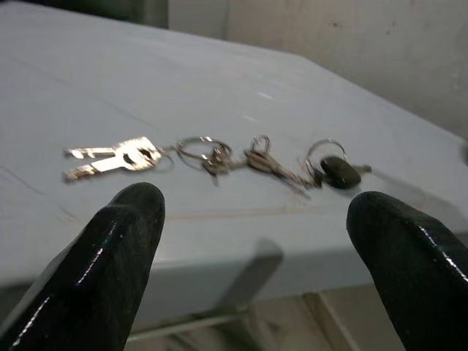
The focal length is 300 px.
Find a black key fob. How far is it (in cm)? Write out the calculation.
Position in the image: (341, 175)
Edge pixels: (323, 159), (352, 186)
Size in pixels = sqrt((352 - 323)^2 + (186 - 159)^2) = 40 px
Real size: about 3.2 cm
Distance = focal length * real size / size in pixels = 300 * 3.2 / 40 = 24.0 cm
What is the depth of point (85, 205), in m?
0.156
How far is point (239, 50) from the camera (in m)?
0.747
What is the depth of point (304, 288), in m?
0.184
